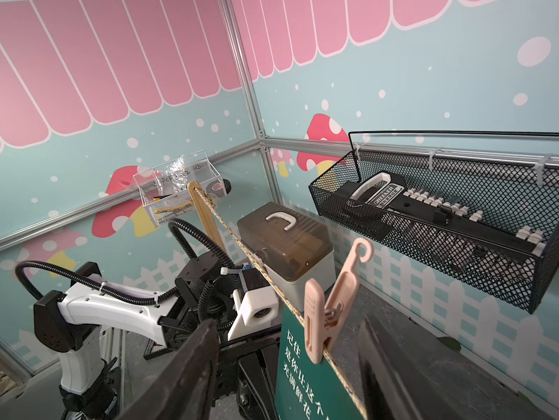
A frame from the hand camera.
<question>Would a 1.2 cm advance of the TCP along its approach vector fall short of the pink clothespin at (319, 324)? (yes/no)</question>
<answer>Yes.</answer>
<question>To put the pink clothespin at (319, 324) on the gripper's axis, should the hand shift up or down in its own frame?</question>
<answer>down</answer>
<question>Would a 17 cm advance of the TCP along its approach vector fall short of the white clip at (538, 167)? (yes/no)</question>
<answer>Yes.</answer>
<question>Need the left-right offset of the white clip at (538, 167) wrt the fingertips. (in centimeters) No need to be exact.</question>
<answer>32 right</answer>
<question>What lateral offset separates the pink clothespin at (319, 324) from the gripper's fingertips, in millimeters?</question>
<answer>15 right</answer>
